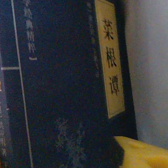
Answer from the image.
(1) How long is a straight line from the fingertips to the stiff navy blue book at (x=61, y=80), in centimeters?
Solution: 3.5 cm
